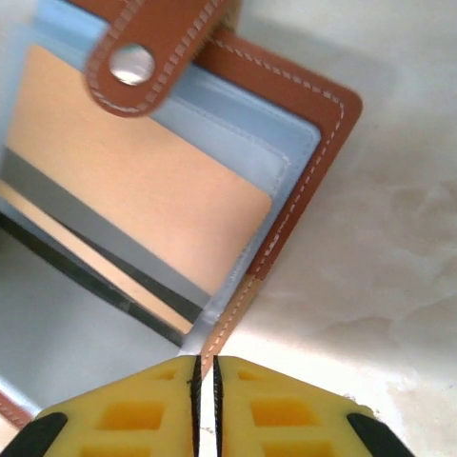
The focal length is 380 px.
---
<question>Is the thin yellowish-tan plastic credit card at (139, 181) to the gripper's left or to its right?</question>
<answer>My answer: left.</answer>
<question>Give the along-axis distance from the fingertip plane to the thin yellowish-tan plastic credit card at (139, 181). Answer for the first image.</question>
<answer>3.7 centimeters from the fingertips.</answer>
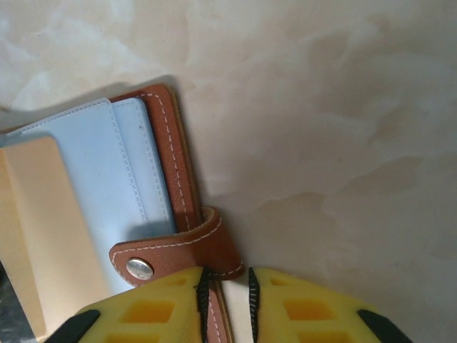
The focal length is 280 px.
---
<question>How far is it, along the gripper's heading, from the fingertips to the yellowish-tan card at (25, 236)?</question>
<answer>Roughly 2.4 centimeters.</answer>
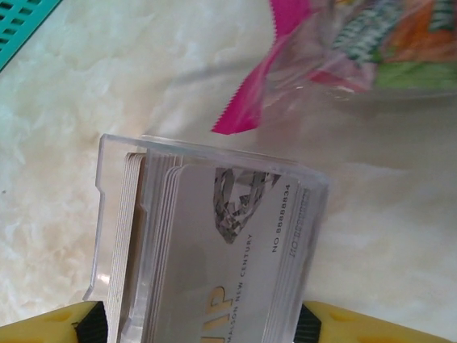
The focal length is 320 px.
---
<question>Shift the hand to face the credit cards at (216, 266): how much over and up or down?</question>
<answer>Needs 0.4 centimeters to the right and 1.8 centimeters up to point at the credit cards at (216, 266).</answer>
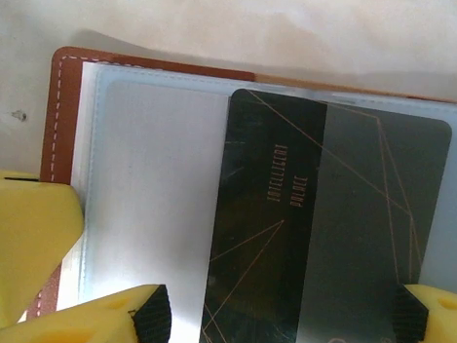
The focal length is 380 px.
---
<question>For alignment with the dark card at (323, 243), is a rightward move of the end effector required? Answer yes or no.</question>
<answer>Yes.</answer>
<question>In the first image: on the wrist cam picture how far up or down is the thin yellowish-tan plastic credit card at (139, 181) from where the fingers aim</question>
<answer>The thin yellowish-tan plastic credit card at (139, 181) is 3.8 centimeters up.</answer>
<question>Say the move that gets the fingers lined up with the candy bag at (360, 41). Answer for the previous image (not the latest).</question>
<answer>Correction is 5.4 centimeters to the right and 7.4 centimeters up.</answer>
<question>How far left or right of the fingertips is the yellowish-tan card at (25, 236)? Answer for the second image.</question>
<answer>8.5 centimeters to the left, approximately.</answer>
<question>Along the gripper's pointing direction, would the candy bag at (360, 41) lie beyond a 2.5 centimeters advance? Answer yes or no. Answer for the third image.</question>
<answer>Yes.</answer>
